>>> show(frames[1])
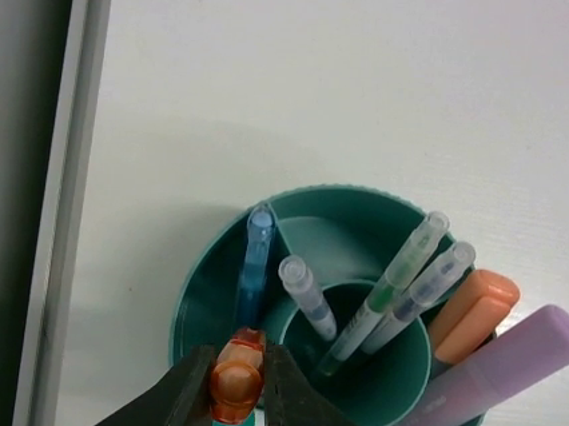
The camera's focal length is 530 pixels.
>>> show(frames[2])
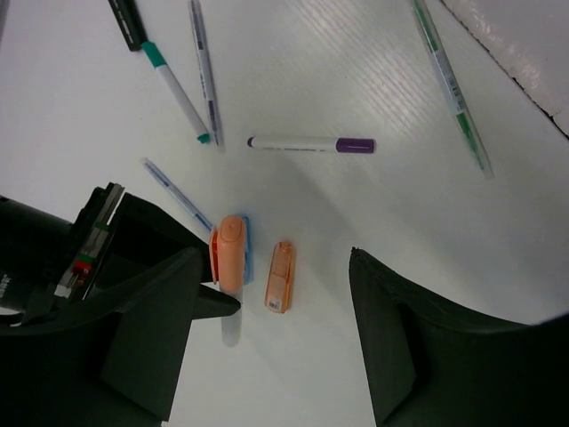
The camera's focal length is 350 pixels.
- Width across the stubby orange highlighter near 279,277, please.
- 1.1 inches
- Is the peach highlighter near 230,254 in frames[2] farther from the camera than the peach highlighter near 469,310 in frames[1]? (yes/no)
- no
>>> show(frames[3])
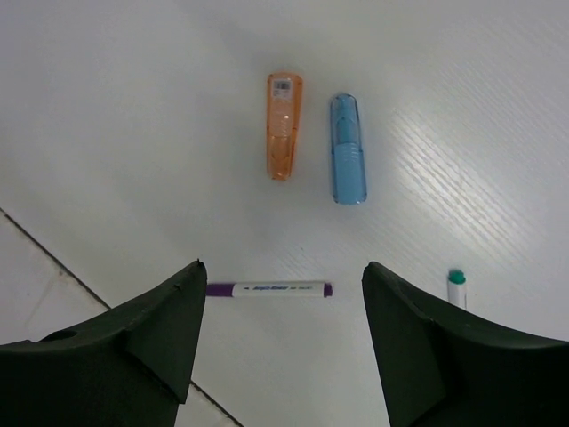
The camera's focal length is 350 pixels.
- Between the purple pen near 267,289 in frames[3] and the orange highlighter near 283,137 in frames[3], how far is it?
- 5.5 inches
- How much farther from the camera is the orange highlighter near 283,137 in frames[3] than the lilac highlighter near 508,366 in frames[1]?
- 2.6 inches
